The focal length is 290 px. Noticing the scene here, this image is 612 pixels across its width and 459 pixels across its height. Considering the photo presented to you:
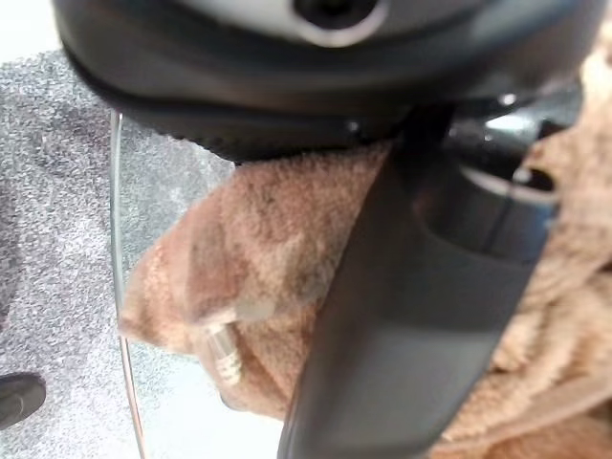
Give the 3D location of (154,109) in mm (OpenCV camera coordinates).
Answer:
(-34, -27, 59)

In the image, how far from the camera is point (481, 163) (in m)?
0.051

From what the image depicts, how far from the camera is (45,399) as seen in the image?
447 millimetres

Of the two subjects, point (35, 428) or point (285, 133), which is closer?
point (285, 133)

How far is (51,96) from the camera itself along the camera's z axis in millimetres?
414

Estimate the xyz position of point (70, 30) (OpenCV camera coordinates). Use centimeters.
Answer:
(-4.3, -3.6, 4.8)

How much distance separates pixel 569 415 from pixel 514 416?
0.057 ft

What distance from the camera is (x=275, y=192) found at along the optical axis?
0.072 meters

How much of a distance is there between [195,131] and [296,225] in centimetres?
3.1

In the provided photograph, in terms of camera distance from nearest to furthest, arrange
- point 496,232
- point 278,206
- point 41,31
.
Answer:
point 496,232 < point 278,206 < point 41,31

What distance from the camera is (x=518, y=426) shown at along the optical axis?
7.5 centimetres

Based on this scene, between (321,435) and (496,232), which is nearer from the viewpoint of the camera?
(496,232)

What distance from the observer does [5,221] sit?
1.281 ft

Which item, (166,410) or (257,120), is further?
(166,410)

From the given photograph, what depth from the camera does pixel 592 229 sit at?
66 mm

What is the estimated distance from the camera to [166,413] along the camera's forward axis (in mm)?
558

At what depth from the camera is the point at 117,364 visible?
0.515m

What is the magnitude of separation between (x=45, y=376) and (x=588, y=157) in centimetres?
65.9

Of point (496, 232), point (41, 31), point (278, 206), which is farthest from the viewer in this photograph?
point (41, 31)

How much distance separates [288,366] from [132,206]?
0.538 meters

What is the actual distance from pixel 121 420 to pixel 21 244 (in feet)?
1.140

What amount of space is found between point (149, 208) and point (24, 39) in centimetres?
28.7

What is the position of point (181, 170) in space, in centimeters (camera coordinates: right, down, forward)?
(-27.2, -14.0, 56.5)
